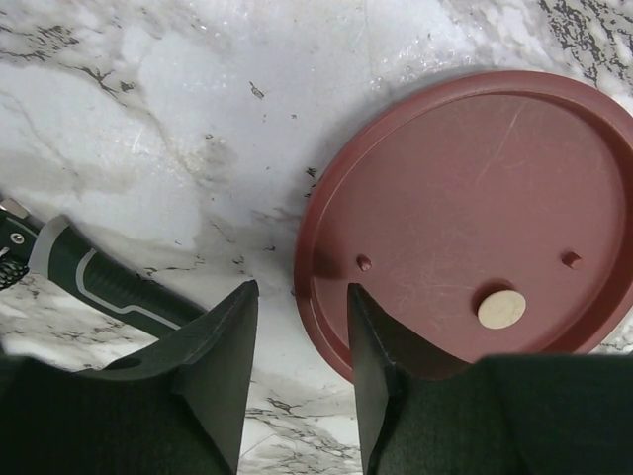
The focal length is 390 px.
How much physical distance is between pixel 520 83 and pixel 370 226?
6.9 cm

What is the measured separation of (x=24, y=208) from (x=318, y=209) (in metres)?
0.104

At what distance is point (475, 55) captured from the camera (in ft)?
0.424

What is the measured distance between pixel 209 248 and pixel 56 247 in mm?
52

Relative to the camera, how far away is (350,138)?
0.138 meters

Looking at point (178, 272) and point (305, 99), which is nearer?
point (305, 99)

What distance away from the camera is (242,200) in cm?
14.4

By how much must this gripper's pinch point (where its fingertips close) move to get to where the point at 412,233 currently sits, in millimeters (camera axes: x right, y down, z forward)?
(43, -22, 4)

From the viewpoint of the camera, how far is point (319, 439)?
0.700 ft

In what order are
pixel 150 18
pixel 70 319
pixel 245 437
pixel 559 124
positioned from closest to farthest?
pixel 150 18 → pixel 559 124 → pixel 70 319 → pixel 245 437

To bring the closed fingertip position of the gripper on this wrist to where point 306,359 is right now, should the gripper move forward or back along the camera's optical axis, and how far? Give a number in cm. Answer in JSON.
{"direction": "forward", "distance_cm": 3.5}

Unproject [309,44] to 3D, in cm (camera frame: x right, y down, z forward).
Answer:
(-0.3, -6.3, 12.3)

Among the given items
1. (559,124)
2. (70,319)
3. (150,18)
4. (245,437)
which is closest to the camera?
(150,18)

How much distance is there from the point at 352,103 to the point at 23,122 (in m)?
0.108

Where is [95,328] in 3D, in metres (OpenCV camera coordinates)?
(-0.095, 0.036, 0.163)

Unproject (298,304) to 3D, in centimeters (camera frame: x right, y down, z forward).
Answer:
(-0.9, 2.4, 15.3)

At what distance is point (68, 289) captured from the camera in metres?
0.141

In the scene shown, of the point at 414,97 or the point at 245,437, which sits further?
the point at 245,437

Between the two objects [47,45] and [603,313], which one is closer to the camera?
[47,45]

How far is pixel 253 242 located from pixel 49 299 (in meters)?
0.086

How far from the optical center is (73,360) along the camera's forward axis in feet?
0.558

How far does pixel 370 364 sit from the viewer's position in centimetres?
8.6

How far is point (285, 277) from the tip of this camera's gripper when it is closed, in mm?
15

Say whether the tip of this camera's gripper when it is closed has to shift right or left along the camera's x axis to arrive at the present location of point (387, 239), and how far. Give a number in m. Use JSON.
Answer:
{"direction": "right", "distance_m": 0.033}

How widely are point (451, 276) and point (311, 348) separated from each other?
0.236ft

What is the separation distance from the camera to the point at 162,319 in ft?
0.500

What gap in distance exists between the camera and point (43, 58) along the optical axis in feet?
0.383
